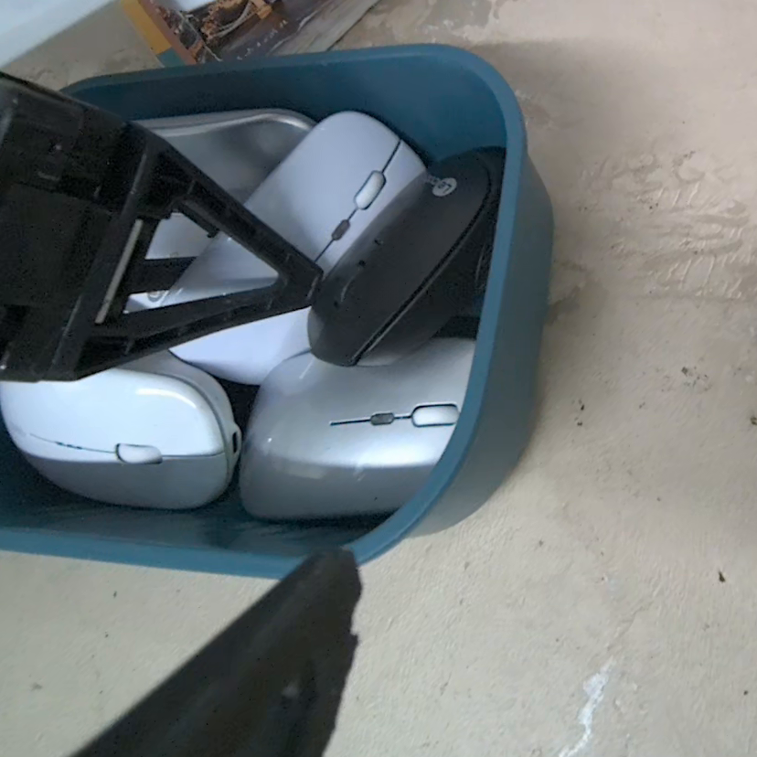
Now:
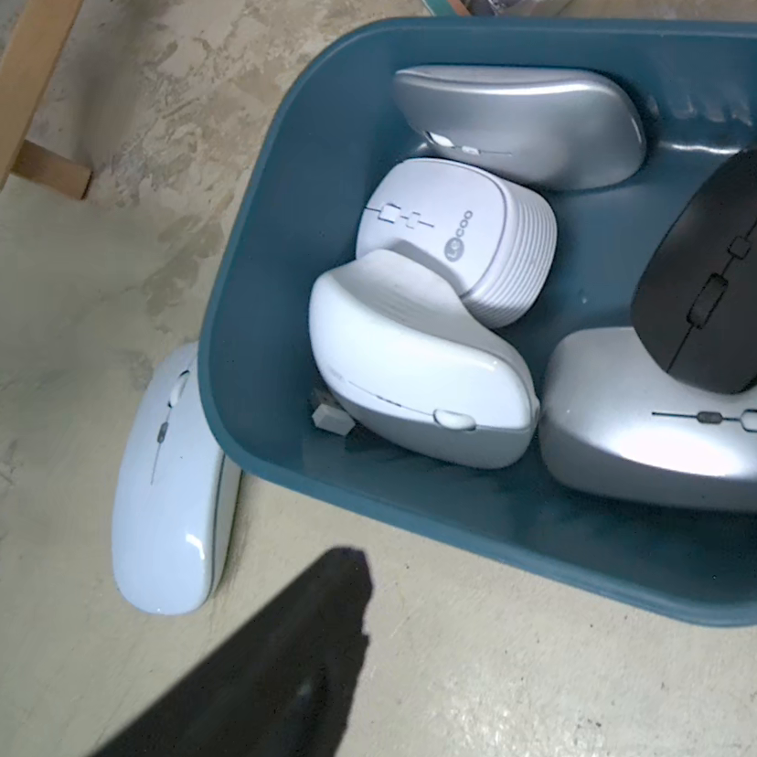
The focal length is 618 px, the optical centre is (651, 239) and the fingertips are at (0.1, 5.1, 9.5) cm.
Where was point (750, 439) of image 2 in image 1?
[420, 433]
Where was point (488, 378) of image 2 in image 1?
[176, 407]
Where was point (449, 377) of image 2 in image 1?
[134, 411]
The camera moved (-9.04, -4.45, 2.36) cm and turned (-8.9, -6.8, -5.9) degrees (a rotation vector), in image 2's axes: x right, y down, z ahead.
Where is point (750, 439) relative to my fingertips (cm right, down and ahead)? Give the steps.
In image 1: (420, 433)
Lens distortion: small
With the camera's turn undone = (420, 433) rotated by (8.9, 6.8, 5.9) degrees = (494, 308)
Parallax in x = 494 - 750 = -256 px
Pixels from centre = 494 - 651 = -157 px
Depth = (focal length × move right - pixels from centre × move ahead) / parallax = (618 × (-9.04) - (-157) × 2.36) / (-256) = (-5586.72 - (-370.52)) / (-256) = -5216.2 / (-256) = 20.4 cm
Right of the camera ≈ 3.3 cm
Down from the camera ≈ 6.2 cm
Offset = (right, down, depth) - fingertips = (3.3, 6.2, 20.4) - (0.1, 5.1, 9.5) = (3.2, 1.1, 10.9) cm
Between the fingers? no
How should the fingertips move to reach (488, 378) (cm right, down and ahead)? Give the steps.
In image 1: (176, 407)
Lens distortion: small
With the camera's turn undone = (176, 407) rotated by (8.9, 6.8, 5.9) degrees = (284, 258)
Parallax in x = 284 - 488 = -204 px
Pixels from centre = 284 - 651 = -367 px
Depth = (focal length × move right - pixels from centre × move ahead) / parallax = (618 × (-9.04) - (-367) × 2.36) / (-204) = (-5586.72 - (-866.12)) / (-204) = -4720.6 / (-204) = 23.1 cm
Right of the camera ≈ -6.1 cm
Down from the camera ≈ 4.9 cm
Offset = (right, down, depth) - fingertips = (-6.1, 4.9, 23.1) - (0.1, 5.1, 9.5) = (-6.2, -0.2, 13.6) cm
Between the fingers? no
